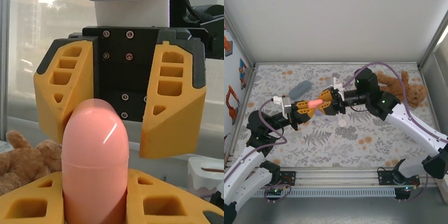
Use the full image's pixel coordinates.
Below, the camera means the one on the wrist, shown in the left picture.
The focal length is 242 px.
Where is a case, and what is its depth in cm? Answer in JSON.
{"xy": [96, 181], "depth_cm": 6.7}
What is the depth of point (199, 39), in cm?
13.8
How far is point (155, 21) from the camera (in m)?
0.158
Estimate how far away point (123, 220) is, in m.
0.076
